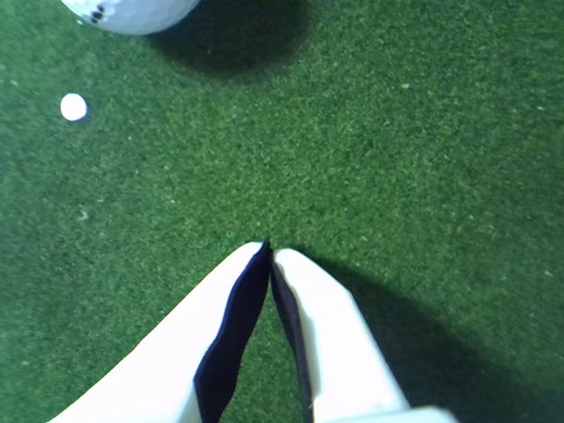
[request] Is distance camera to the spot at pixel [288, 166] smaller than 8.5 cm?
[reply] no
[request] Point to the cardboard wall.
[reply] can't see any cardboard wall
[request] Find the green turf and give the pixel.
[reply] [396, 177]
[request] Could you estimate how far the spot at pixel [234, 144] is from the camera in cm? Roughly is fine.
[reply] 12
